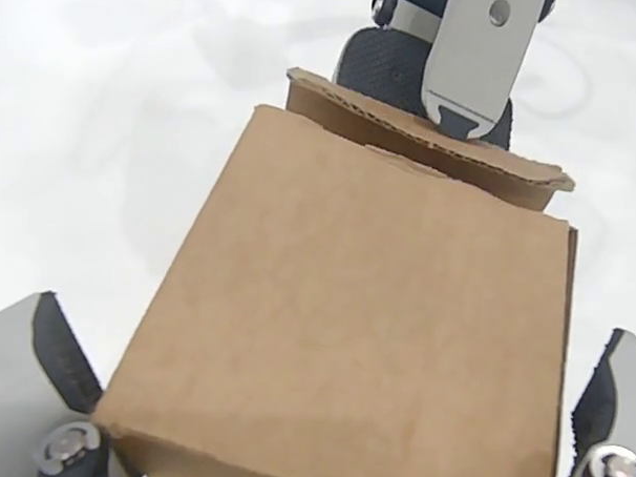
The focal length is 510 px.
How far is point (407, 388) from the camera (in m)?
0.09
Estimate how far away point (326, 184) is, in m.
0.11
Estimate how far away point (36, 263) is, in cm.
17.2
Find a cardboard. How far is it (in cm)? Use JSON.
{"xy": [343, 360], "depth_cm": 9.1}
